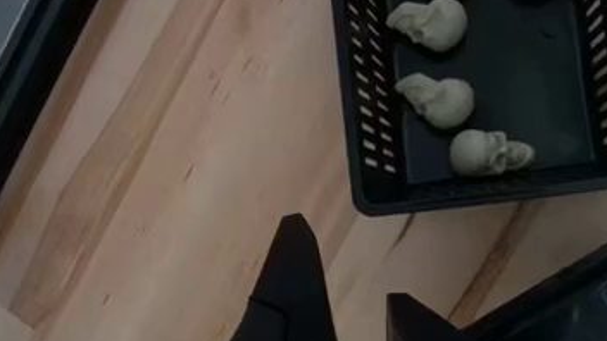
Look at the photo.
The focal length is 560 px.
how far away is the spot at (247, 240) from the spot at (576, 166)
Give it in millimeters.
Roughly 155 millimeters.
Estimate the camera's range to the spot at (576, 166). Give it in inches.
Roughly 8.9 inches.
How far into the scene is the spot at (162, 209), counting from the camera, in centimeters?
Roughly 29.2 centimeters.
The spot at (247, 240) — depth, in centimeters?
Roughly 27.6 centimeters.
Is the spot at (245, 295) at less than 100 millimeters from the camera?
No.
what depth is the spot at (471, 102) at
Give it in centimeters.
Roughly 23.8 centimeters.
